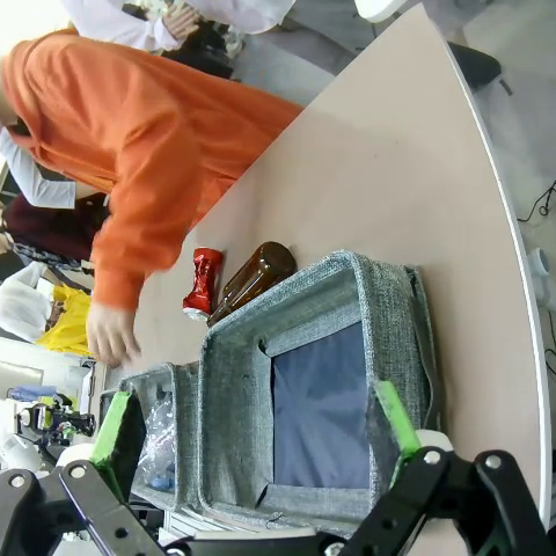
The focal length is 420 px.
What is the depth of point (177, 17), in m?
0.917
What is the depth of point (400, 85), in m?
0.413
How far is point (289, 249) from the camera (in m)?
0.563
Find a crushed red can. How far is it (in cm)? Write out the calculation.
Position in the image: (207, 260)
Edges: (194, 319), (210, 248)
Span in the image = sqrt((210 - 194)^2 + (319 - 248)^2) = 73 px
Physical span ≈ 12.8 cm
Distance = focal length * physical span / span in the image = 420 * 12.8 / 73 = 73.6 cm
